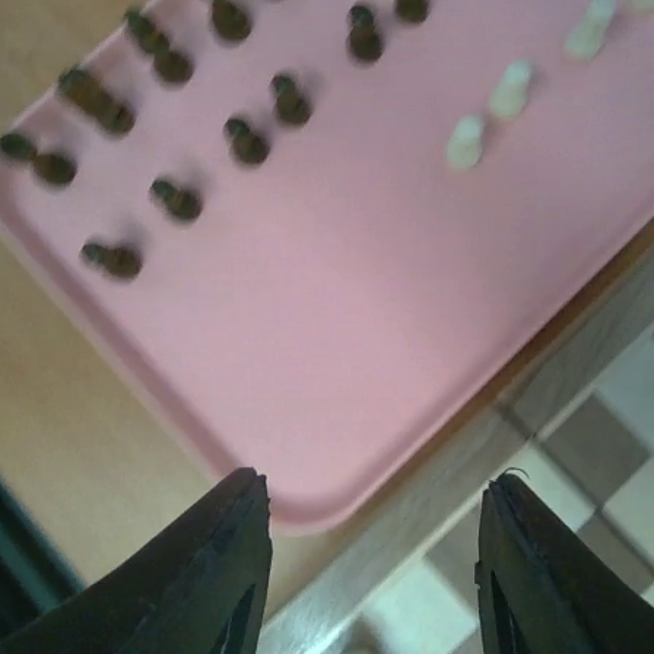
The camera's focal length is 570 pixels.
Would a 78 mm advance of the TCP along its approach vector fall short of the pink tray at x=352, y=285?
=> Yes.
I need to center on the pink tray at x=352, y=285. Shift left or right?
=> left
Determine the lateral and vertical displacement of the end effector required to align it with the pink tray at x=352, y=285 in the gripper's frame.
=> 13 mm left, then 27 mm down.
